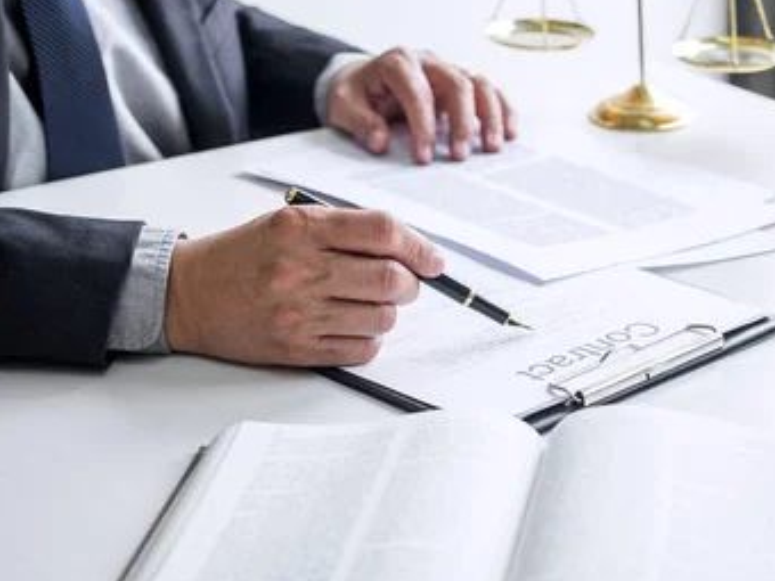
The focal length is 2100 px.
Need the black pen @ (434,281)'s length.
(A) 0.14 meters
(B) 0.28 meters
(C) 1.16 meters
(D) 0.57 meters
A
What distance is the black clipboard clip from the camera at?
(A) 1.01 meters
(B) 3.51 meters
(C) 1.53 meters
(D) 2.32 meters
A
